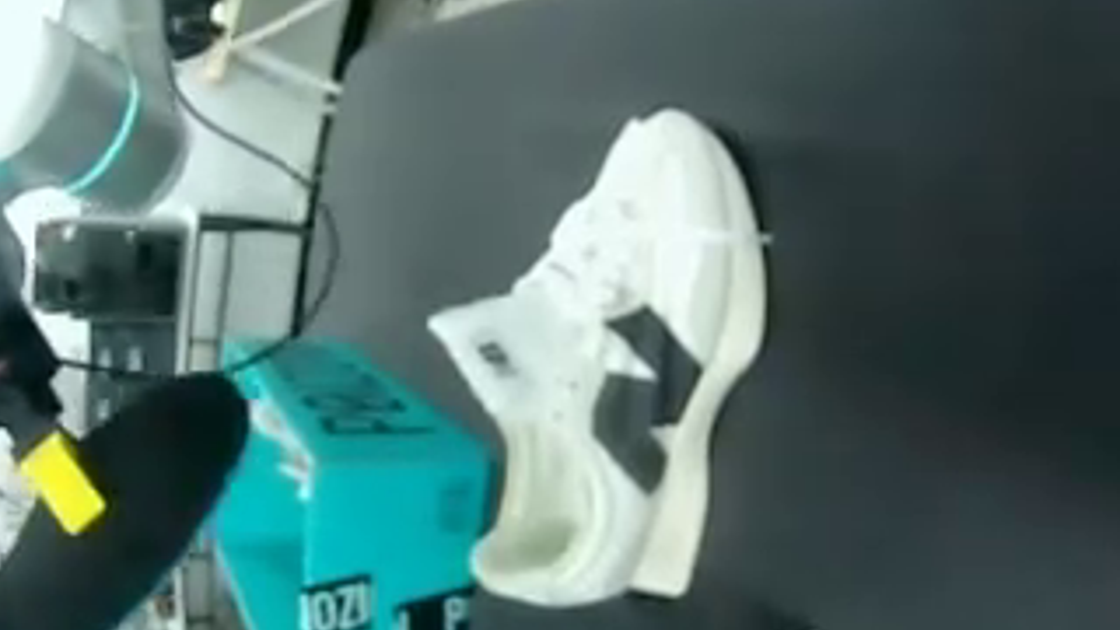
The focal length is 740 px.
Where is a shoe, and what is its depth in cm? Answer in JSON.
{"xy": [610, 355], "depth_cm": 37.8}
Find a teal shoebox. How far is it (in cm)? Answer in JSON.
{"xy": [344, 530], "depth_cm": 54.9}
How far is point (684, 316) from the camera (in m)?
0.38
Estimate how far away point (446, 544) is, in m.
0.61
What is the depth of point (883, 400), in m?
0.33
